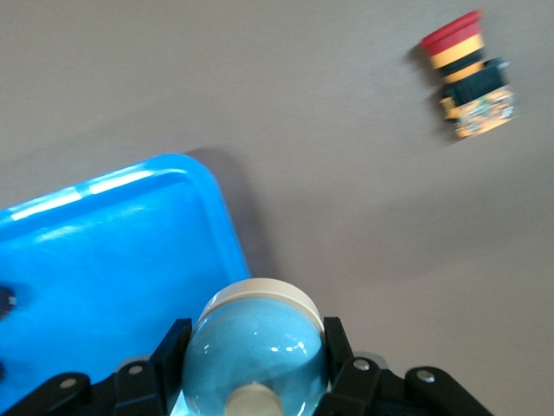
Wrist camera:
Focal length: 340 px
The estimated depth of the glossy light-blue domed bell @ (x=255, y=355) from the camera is 11.6 centimeters.
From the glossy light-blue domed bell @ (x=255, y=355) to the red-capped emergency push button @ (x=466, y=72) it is 22.3 centimeters.
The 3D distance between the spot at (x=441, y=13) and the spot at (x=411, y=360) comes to 28.0 centimeters.
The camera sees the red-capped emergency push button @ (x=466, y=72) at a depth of 22.3 centimeters.
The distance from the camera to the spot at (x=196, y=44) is 26.1 centimeters.
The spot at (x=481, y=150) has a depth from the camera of 25.6 centimeters.
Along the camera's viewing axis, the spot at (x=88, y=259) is 29.8 centimeters out.
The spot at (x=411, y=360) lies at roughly 29.2 centimeters from the camera.
